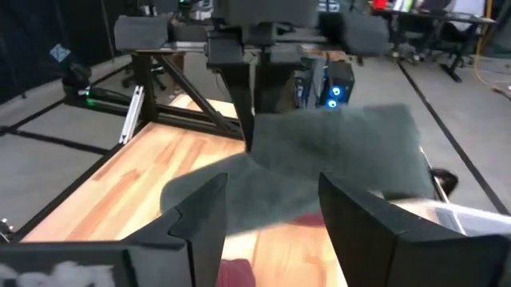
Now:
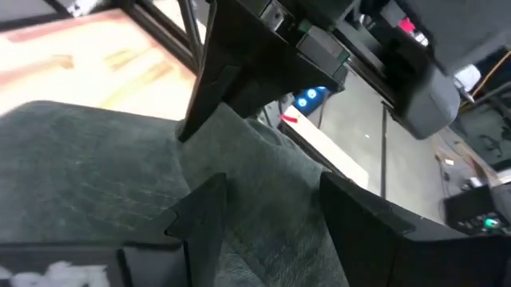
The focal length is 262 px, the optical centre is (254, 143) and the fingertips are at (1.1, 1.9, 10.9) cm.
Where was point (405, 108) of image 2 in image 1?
[346, 46]
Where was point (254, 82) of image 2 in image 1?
[264, 91]
